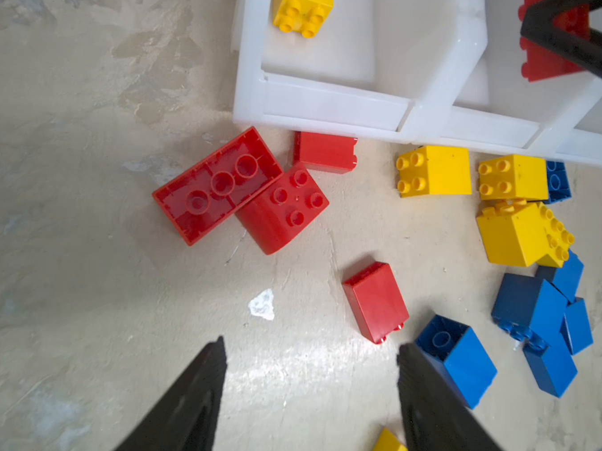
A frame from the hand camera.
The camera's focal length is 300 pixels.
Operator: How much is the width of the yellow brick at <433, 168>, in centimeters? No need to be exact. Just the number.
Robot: 3
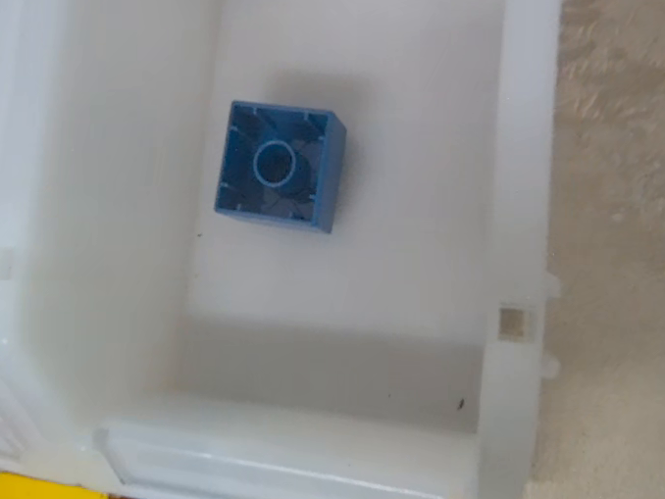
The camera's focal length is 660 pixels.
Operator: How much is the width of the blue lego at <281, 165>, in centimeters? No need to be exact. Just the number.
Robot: 4
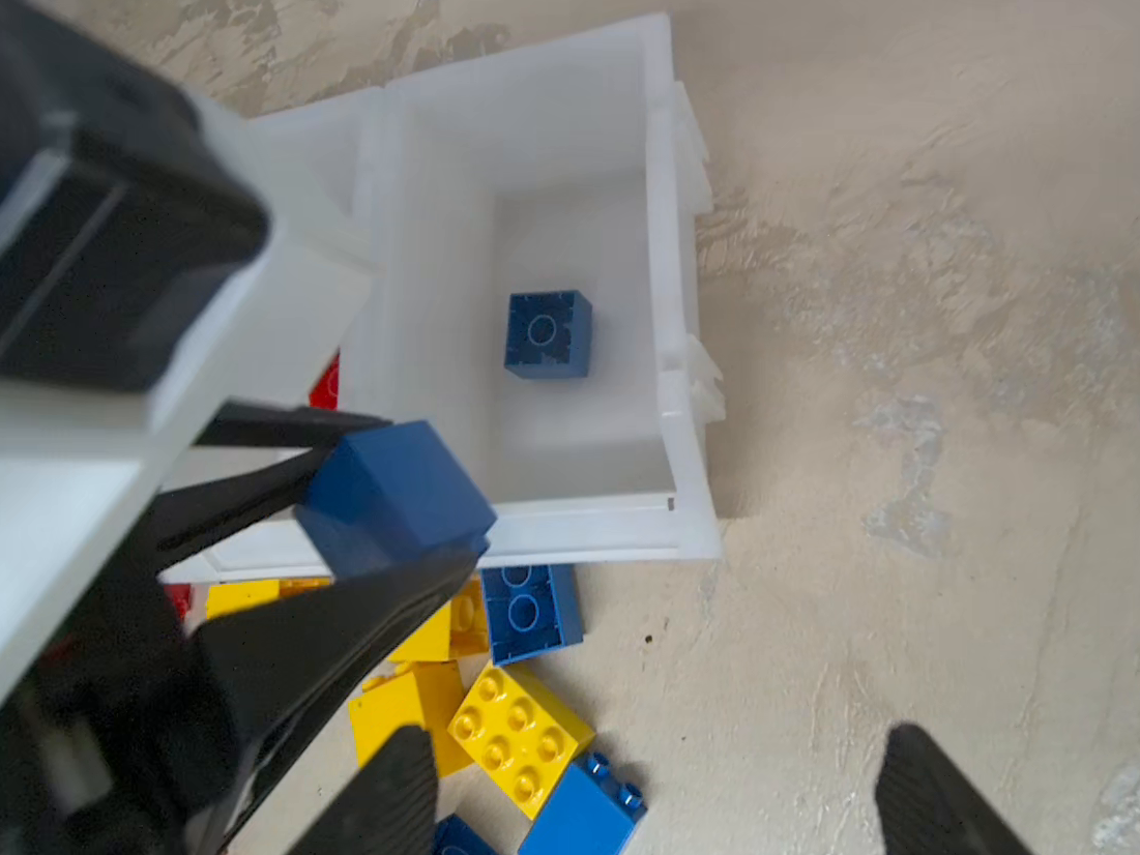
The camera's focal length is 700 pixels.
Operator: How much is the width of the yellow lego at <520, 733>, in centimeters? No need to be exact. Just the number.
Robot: 5
